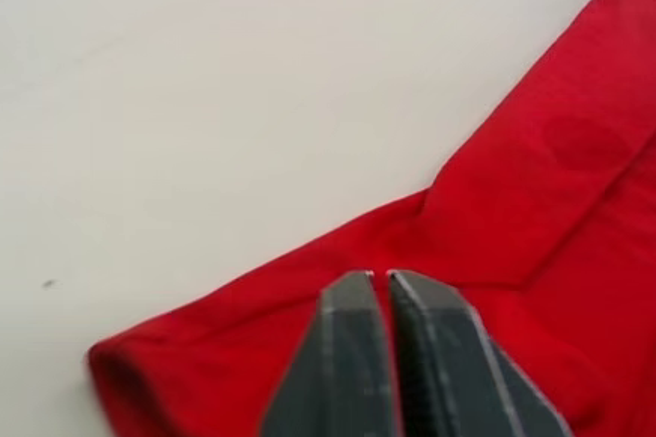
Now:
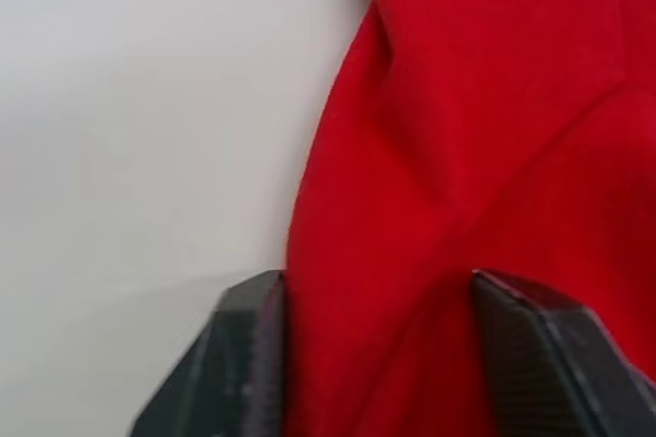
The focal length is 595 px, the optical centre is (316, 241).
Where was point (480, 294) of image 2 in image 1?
on the gripper
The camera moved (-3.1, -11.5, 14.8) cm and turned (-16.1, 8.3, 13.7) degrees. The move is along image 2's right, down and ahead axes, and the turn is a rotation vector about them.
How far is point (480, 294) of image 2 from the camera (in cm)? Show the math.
Same point in image 1: it moves with the camera, so can't triangulate
Estimated depth ≈ 8.8 cm
